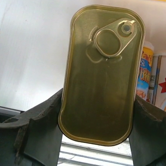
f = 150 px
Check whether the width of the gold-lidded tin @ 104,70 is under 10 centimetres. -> yes
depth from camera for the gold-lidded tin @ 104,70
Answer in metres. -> approx. 0.11 metres
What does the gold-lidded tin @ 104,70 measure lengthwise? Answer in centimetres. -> approx. 10 centimetres
